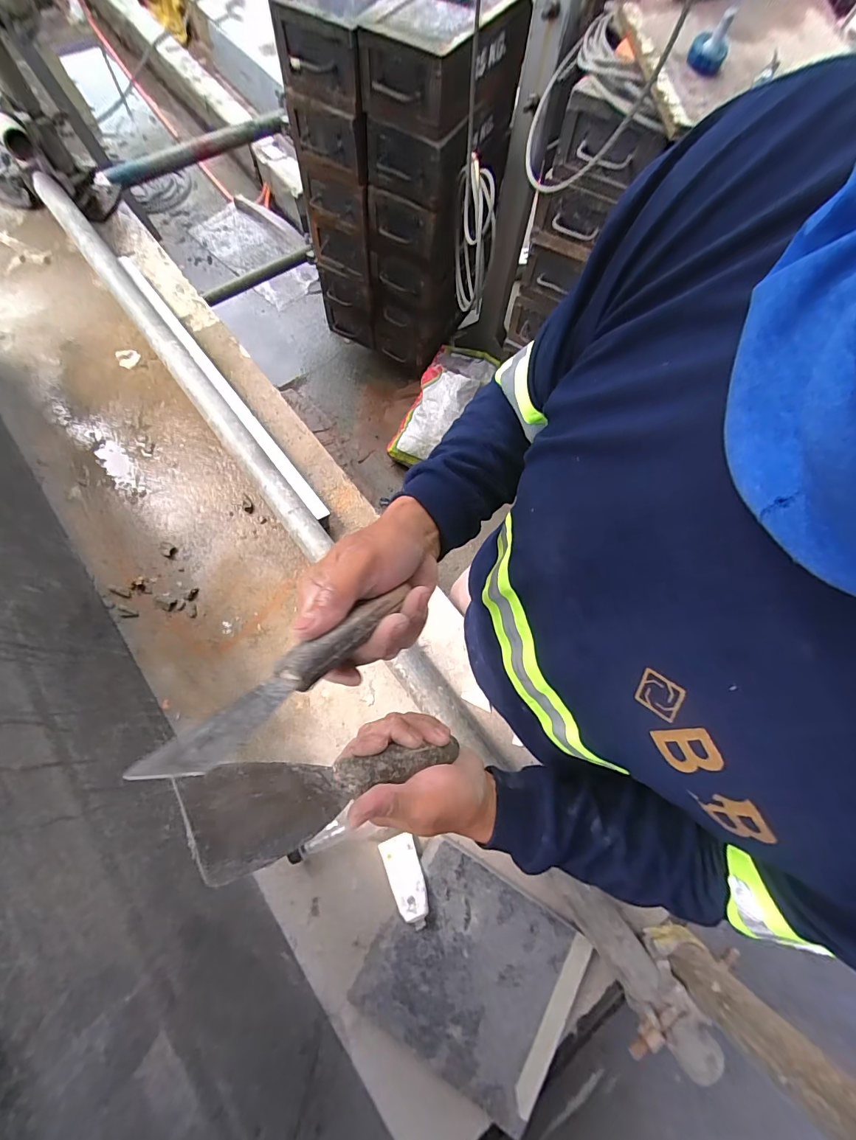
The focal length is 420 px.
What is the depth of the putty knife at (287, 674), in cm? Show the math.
Edges: (144, 781), (409, 589)
Real span parallel to the image plane ≈ 17.3 cm
Span in pixels = √((409 − 144)² + (781 − 589)²) = 327 px
Distance = focal length × real span ÷ span in pixels = 420 × 17.3 ÷ 327 = 22.2 cm
